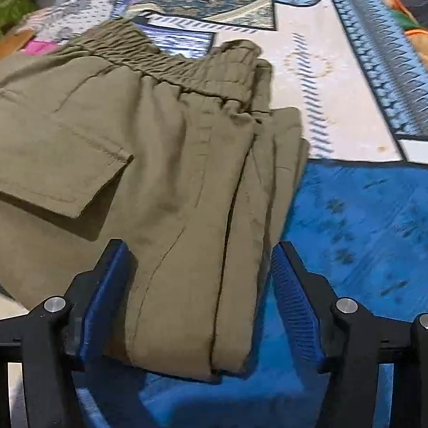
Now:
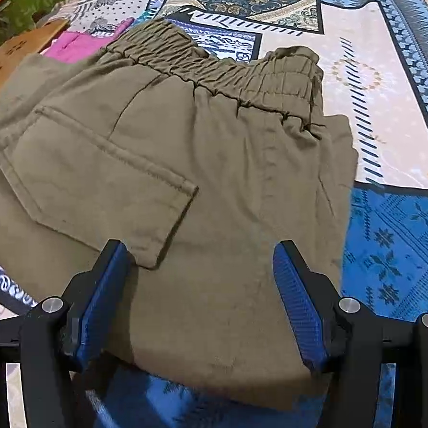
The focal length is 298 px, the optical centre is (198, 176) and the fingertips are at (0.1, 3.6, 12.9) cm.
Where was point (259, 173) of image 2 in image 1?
[193, 150]
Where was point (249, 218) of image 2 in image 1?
[182, 188]
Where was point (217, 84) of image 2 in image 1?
[164, 74]
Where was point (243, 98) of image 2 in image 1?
[185, 85]
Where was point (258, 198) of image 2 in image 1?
[191, 171]
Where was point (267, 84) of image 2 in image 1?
[210, 73]
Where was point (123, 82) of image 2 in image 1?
[78, 70]
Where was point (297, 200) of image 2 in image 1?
[228, 171]
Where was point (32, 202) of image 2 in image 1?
out of view
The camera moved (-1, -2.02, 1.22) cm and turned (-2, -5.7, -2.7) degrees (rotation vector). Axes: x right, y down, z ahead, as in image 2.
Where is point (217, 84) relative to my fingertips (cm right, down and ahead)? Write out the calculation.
In image 1: (164, 74)
Lens distortion: too large to triangulate
Depth ~ 17.5 cm
Right of the camera ~ 1.1 cm
Down from the camera ~ -5.6 cm
Offset = (right, down, depth) - fingertips = (1.1, -5.6, 17.5) - (0.1, 3.6, 12.9) = (1.0, -9.2, 4.6) cm
Would closing now pinch that exact spot? no
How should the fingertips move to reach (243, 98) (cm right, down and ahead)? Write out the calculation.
In image 1: (185, 85)
Lens distortion: too large to triangulate
Depth ~ 16.6 cm
Right of the camera ~ 2.6 cm
Down from the camera ~ -4.5 cm
Offset = (right, down, depth) - fingertips = (2.6, -4.5, 16.6) - (0.1, 3.6, 12.9) = (2.5, -8.1, 3.7) cm
Would closing now pinch that exact spot? no
